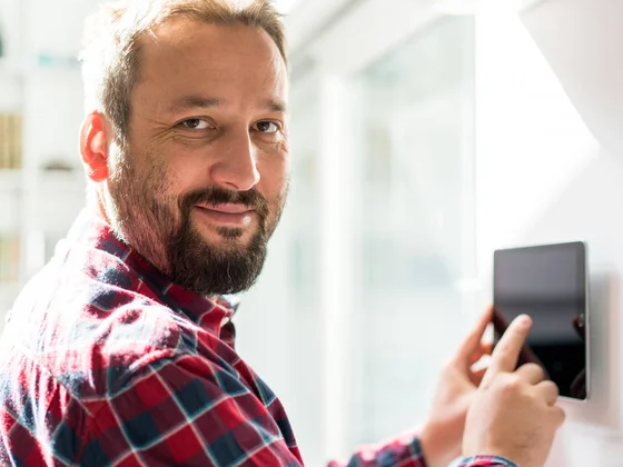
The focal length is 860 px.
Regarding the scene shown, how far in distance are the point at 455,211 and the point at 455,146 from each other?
0.17 m

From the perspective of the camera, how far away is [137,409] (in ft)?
2.89

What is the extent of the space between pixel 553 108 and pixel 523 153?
0.10m

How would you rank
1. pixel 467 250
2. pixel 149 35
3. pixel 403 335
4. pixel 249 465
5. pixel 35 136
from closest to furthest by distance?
pixel 249 465, pixel 149 35, pixel 467 250, pixel 403 335, pixel 35 136

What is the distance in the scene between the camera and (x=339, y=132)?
115 inches

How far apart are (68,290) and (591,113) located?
71cm

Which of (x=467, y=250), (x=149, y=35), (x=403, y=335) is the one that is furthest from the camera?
(x=403, y=335)

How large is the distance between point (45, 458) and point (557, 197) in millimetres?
761

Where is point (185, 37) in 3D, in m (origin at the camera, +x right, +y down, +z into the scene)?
(-0.17, -0.26, 1.15)

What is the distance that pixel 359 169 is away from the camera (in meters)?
2.87

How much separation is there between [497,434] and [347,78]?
2007mm

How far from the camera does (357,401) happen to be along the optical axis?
285 cm

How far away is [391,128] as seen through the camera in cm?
269

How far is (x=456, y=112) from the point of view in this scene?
7.47 ft

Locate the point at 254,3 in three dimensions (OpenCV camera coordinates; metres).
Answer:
(-0.08, -0.33, 1.23)

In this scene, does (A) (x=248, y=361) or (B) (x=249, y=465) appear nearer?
(B) (x=249, y=465)

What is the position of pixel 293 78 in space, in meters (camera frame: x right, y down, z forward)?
(-0.07, -0.60, 3.28)

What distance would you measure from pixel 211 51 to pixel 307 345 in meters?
2.24

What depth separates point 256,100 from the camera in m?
1.18

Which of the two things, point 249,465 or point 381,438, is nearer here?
point 249,465

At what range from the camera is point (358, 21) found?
243cm

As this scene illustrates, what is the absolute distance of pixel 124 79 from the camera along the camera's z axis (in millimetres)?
1185

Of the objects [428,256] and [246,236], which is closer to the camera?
[246,236]
